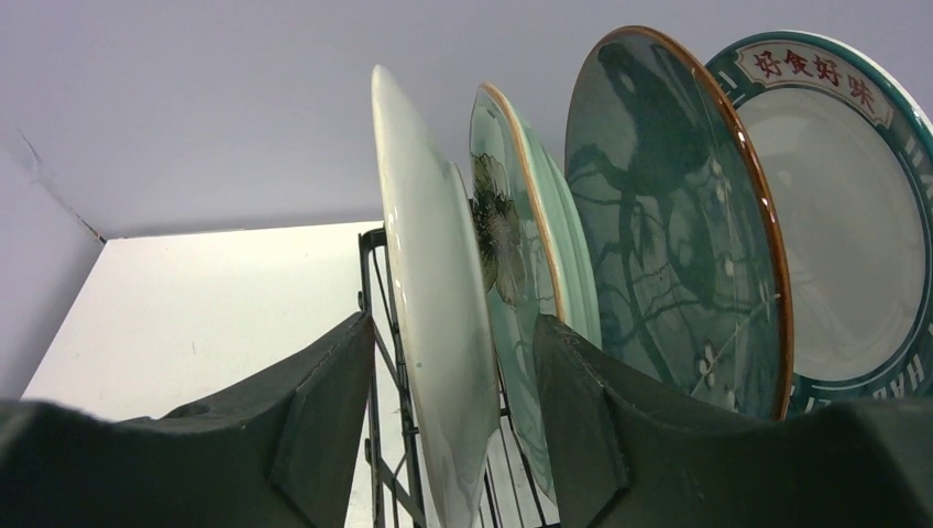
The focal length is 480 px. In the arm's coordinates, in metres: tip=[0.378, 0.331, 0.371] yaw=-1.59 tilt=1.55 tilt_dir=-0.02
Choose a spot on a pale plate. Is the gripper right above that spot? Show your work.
Pale plate: at (435, 276)
Where the gripper would land: (453, 321)
Error right in the image ≈ -0.004 m
Error up in the image ≈ 0.010 m
Image right, in the arm's axes = (cos(yaw), sin(yaw)) = (cos(-1.59), sin(-1.59)) = (-0.019, -1.000)
Image up, in the arm's axes = (-sin(yaw), cos(yaw)) = (1.000, -0.019)
Move = error right × image right + error up × image up = -0.004 × (-0.019, -1.000) + 0.010 × (1.000, -0.019) = (0.010, 0.004) m
Goal = tip + move = (0.378, 0.331) + (0.010, 0.004) = (0.388, 0.335) m
Distance to move = √(0.010² + 0.004²) = 0.011 m
Lined up (within 0.02 m)? 0.011 < 0.02, so yes
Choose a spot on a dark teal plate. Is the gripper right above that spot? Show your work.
Dark teal plate: at (671, 220)
Where the gripper would land: (453, 321)
Error right in the image ≈ 0.094 m
Error up in the image ≈ 0.068 m
Image right, in the arm's axes = (cos(yaw), sin(yaw)) = (cos(-1.59), sin(-1.59)) = (-0.019, -1.000)
Image up, in the arm's axes = (-sin(yaw), cos(yaw)) = (1.000, -0.019)
Move = error right × image right + error up × image up = 0.094 × (-0.019, -1.000) + 0.068 × (1.000, -0.019) = (0.066, -0.095) m
Goal = tip + move = (0.378, 0.331) + (0.066, -0.095) = (0.444, 0.236) m
Distance to move = √(0.066² + (-0.095)²) = 0.116 m
Lined up (within 0.02 m)? 0.116 ≥ 0.02, so no
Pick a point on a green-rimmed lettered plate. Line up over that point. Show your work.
Green-rimmed lettered plate: at (847, 210)
Where the gripper would land: (453, 321)
Error right in the image ≈ 0.161 m
Error up in the image ≈ 0.059 m
Image right, in the arm's axes = (cos(yaw), sin(yaw)) = (cos(-1.59), sin(-1.59)) = (-0.019, -1.000)
Image up, in the arm's axes = (-sin(yaw), cos(yaw)) = (1.000, -0.019)
Move = error right × image right + error up × image up = 0.161 × (-0.019, -1.000) + 0.059 × (1.000, -0.019) = (0.056, -0.162) m
Goal = tip + move = (0.378, 0.331) + (0.056, -0.162) = (0.434, 0.169) m
Distance to move = √(0.056² + (-0.162)²) = 0.171 m
Lined up to begin with (within 0.02 m)? 0.171 ≥ 0.02, so no
